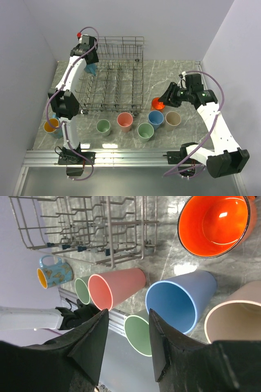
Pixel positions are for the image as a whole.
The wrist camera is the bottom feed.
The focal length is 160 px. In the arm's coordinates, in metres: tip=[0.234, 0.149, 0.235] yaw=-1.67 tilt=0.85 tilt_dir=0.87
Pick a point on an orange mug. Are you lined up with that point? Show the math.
Orange mug: pixel (216, 223)
Where the gripper would land if lowered vertically: (181, 283)
Gap right in the image ≈ -0.007 m, ignoring height (the point only appears right of the landing spot because of the viewpoint)
Gap up in the image ≈ 0.074 m
Image right, in the arm's axes = (cos(yaw), sin(yaw)) = (cos(-1.67), sin(-1.67)) = (-0.099, -0.995)
Image up, in the arm's axes = (-sin(yaw), cos(yaw)) = (0.995, -0.099)
Move = gap right * image right + gap up * image up = -0.007 * (-0.099, -0.995) + 0.074 * (0.995, -0.099) = (0.074, 0.000) m
Target = tip + move = (0.234, 0.149) + (0.074, 0.000) = (0.308, 0.149) m
Distance to move = sqrt(0.074^2 + 0.000^2) = 0.074 m
Lined up (within 0.02 m)? 0.074 >= 0.02, so no
